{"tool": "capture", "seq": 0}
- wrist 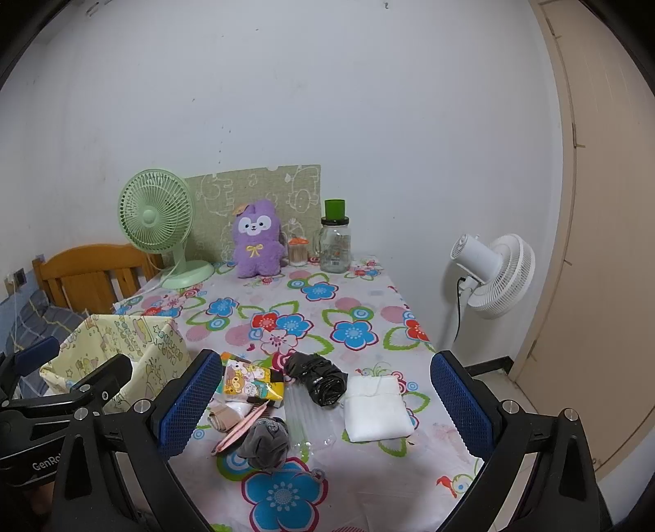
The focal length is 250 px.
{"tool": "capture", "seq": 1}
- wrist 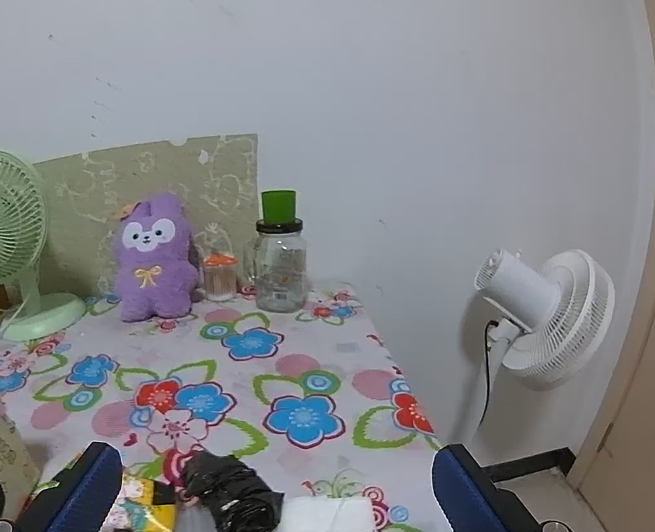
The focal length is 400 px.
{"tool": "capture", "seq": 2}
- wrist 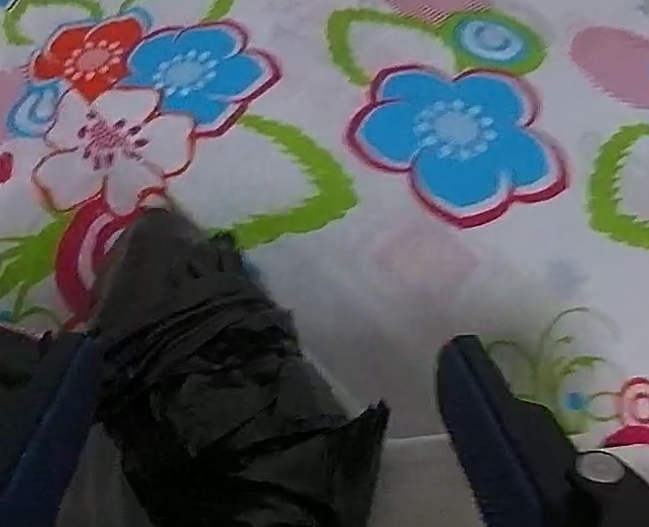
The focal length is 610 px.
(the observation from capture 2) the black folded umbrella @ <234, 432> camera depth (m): 0.10
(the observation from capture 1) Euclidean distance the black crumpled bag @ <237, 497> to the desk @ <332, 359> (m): 0.28
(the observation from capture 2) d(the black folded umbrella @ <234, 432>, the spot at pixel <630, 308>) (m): 0.13
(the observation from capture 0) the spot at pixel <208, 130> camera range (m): 0.60
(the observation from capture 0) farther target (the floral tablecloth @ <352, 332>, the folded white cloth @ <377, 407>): floral tablecloth
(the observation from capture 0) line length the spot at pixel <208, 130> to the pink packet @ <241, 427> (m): 0.76
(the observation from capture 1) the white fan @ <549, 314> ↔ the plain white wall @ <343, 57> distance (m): 0.59
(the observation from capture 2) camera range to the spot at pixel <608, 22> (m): 0.27
